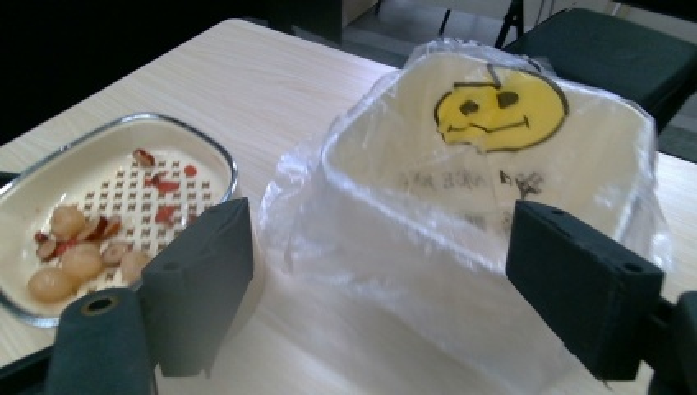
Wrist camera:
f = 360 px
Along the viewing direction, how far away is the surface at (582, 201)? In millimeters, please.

The surface at (582, 201) lies at roughly 271 millimetres from the camera.

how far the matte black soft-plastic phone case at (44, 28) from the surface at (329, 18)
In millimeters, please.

I don't see a matte black soft-plastic phone case.

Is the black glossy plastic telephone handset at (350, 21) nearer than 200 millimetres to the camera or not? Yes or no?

No black glossy plastic telephone handset in view, so I can't say.

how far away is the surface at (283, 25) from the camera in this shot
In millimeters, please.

The surface at (283, 25) lies at roughly 1688 millimetres from the camera.

